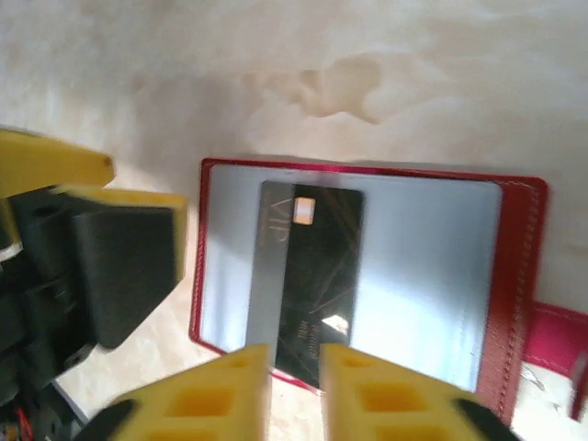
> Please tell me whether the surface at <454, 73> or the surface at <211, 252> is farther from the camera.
the surface at <211, 252>
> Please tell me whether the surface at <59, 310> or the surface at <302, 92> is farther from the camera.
the surface at <302, 92>
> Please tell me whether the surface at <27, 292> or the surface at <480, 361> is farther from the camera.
the surface at <480, 361>
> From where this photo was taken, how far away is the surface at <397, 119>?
5.7 inches
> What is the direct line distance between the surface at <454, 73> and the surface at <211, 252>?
5.7 inches
